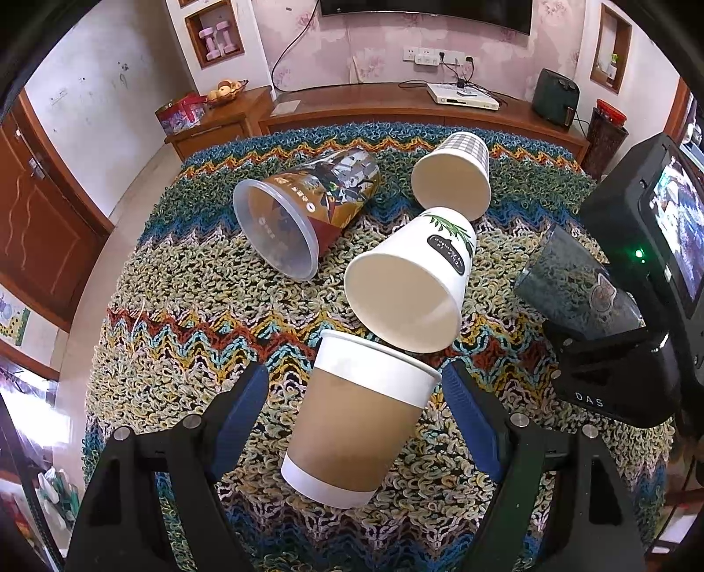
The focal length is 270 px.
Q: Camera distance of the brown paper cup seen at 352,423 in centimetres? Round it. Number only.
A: 11
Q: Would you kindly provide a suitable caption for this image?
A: Assorted disposable cups rest on a colourful textured covering before a gripper in a living room.
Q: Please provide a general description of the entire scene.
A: The photo shows an indoor room in which several cups lie on a multicoloured, textured covering, with the dark jaws of a gripper in the foreground. A black device with a lit screen is at the right. Behind the covering are a wooden cabinet, a pale pink patterned wall and a dark wall-mounted screen, while a brown door stands at the left.
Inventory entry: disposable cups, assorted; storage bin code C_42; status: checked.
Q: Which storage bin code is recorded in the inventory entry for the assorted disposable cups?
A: C_42
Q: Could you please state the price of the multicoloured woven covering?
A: The price of the covering cannot be determined from the photo.
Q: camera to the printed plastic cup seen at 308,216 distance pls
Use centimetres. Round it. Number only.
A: 17
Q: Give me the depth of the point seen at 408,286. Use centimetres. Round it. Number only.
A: 13
